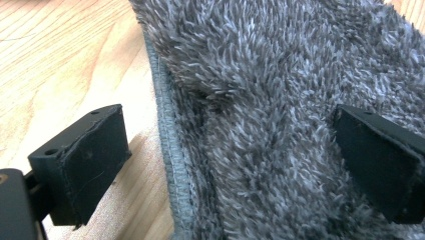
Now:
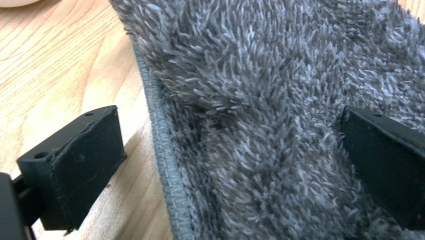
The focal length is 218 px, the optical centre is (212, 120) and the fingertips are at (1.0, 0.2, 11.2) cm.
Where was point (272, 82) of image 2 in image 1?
[268, 70]
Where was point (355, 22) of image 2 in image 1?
[353, 24]
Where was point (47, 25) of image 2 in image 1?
[61, 9]
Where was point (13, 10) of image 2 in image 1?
out of view
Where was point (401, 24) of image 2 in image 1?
[396, 28]
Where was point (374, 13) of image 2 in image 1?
[371, 16]
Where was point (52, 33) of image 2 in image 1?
[65, 17]
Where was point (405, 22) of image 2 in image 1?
[399, 26]
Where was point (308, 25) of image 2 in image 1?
[308, 23]
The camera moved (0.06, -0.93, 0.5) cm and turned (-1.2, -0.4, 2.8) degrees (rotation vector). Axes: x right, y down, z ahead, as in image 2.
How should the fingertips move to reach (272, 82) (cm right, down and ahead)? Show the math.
In image 1: (268, 70)
Lens distortion: small
With the camera's turn undone = (268, 70) rotated by (1.2, 0.4, -2.8) degrees = (267, 62)
Parallax in y = 62 - 82 = -20 px
Pixels from centre = 62 - 120 = -58 px
Depth = (focal length * move down - pixels from centre * move ahead) / parallax = (218 * (-0.93) - (-58) * 0.5) / (-20) = (-202.74 - (-29)) / (-20) = -173.74 / (-20) = 8.7 cm
Right of the camera = (x - centre x) * depth / focal length = (272 - 212) * 8.7 / 218 = 2.4 cm
Down from the camera = (y - centre y) * depth / focal length = (82 - 120) * 8.7 / 218 = -1.5 cm
From the fingertips = (right, down, depth) - fingertips = (2.4, -1.5, 8.7) - (1.0, 0.2, 11.2) = (1.4, -1.7, -2.5) cm
Between the fingers? no
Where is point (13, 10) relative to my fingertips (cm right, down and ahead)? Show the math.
In image 1: out of view, so can't triangulate
Depth by eye: about 12.6 cm
Right of the camera = (x - centre x) * depth / focal length = (13 - 212) * 12.6 / 218 = -11.5 cm
Down from the camera = (y - centre y) * depth / focal length = (10 - 120) * 12.6 / 218 = -6.4 cm
From the fingertips = (right, down, depth) - fingertips = (-11.5, -6.4, 12.6) - (1.0, 0.2, 11.2) = (-12.5, -6.6, 1.4) cm
Between the fingers? no
